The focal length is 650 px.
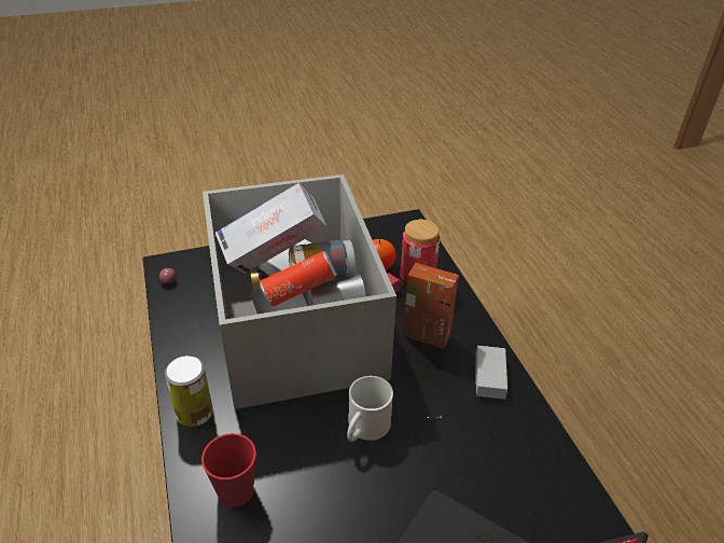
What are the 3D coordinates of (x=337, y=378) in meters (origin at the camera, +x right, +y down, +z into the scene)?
(-0.045, 0.200, 1.224)

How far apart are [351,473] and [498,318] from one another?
1.487 m

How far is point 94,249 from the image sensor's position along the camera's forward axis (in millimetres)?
2764

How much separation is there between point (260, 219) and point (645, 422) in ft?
5.105

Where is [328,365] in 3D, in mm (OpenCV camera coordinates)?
(-62, 172, 1194)

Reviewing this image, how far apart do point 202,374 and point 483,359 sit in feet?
1.741

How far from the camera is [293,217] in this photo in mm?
1190

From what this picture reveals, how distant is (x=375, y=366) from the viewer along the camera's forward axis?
4.033 feet

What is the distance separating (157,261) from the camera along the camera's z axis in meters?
1.527

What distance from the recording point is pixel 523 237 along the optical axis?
2.875 m

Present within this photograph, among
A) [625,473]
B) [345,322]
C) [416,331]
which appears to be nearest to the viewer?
[345,322]

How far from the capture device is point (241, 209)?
1.397m

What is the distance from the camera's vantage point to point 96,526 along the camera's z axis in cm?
182.8

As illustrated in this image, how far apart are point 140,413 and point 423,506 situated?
135.2 cm

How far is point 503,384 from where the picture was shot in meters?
1.223

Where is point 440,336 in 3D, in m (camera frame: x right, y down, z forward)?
(0.157, 0.131, 1.312)

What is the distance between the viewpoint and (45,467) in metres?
1.968

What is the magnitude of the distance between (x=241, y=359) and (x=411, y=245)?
0.451 meters

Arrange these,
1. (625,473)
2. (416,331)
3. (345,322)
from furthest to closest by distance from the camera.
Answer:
1. (625,473)
2. (416,331)
3. (345,322)

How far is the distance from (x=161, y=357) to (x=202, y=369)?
0.720 feet

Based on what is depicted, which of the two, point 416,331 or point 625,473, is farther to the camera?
point 625,473
